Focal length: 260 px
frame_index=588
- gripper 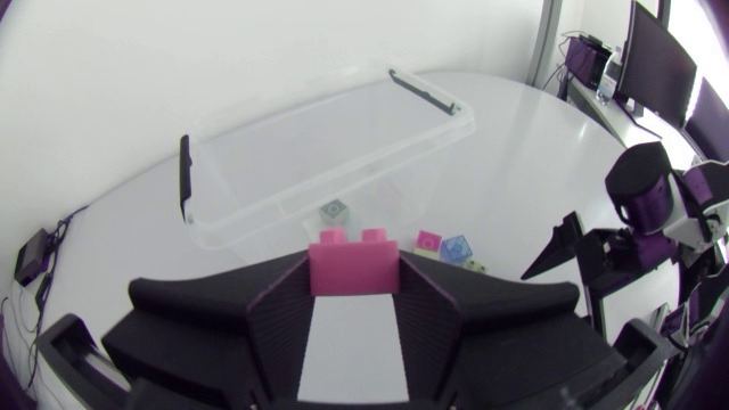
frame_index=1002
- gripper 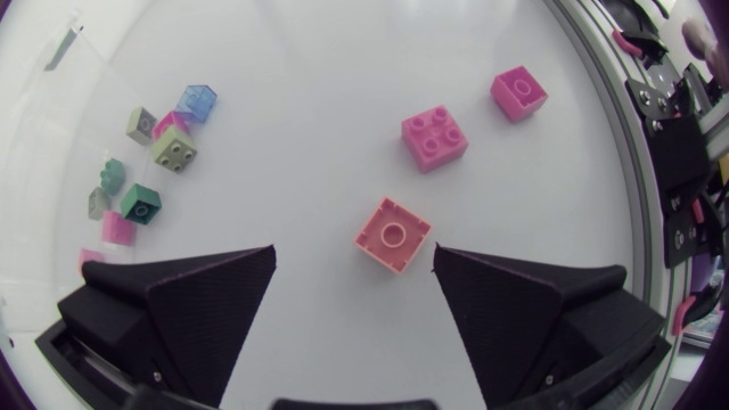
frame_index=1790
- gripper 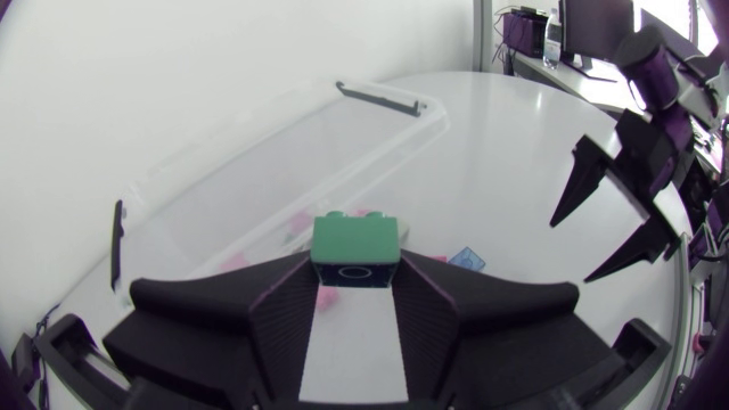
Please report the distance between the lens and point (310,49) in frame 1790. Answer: 559 millimetres
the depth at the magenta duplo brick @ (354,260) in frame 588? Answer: 91 millimetres
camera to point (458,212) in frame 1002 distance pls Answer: 151 millimetres
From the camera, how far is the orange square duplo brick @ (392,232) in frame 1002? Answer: 136 millimetres
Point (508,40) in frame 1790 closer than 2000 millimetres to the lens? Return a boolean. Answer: true
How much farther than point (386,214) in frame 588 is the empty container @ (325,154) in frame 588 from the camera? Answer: 98 millimetres
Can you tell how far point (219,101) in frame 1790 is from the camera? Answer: 459 millimetres
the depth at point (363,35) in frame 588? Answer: 578 millimetres
